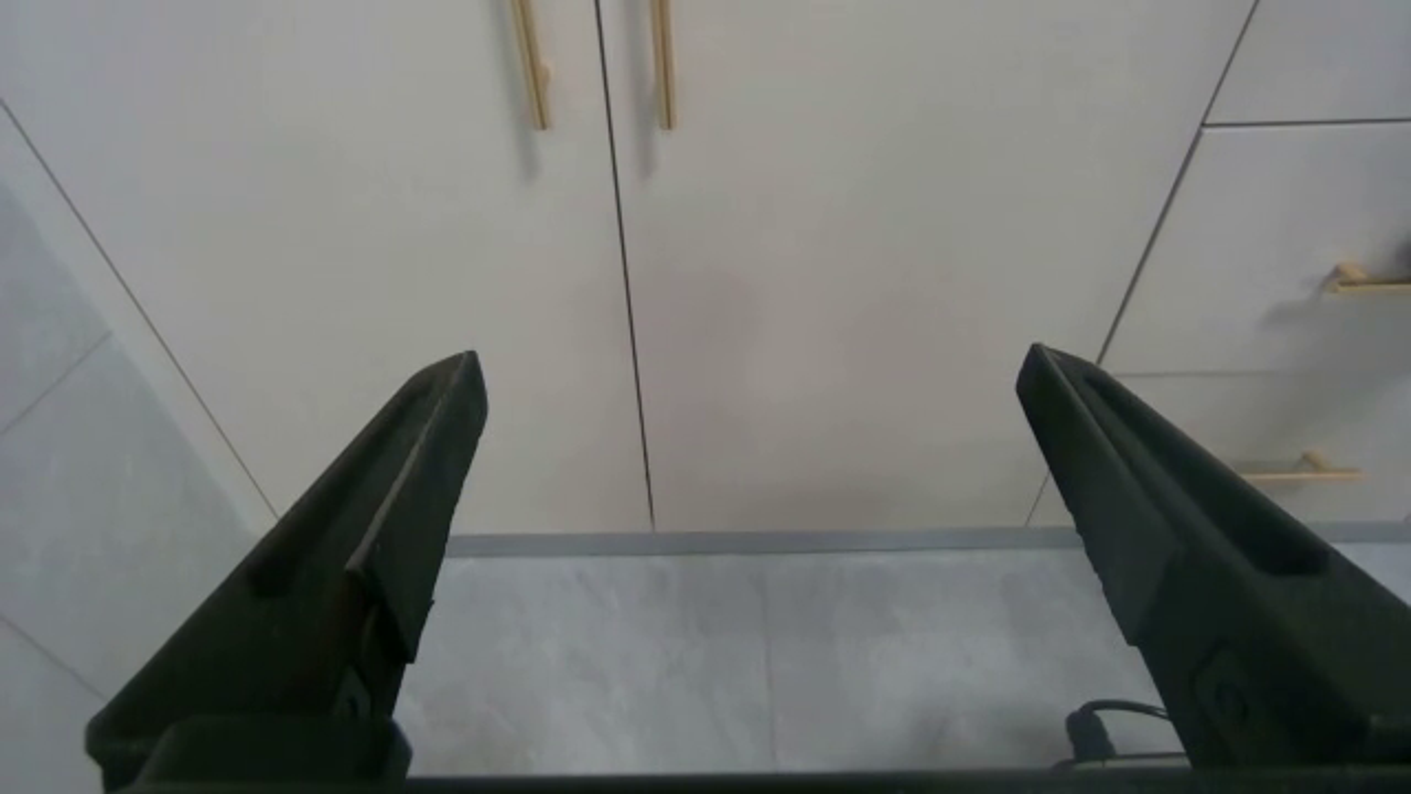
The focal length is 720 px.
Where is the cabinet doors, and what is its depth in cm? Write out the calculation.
Pixel: (885, 243)
Edge pixels: (631, 264), (1134, 264)
Size in the image = 1134 − 631 = 503 px
Physical size ≈ 39.6 cm
Distance = focal length × physical size ÷ size in the image = 720 × 39.6 ÷ 503 = 56.7 cm
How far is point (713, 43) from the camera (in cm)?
45.6
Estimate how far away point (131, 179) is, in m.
0.52
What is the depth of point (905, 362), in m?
0.62
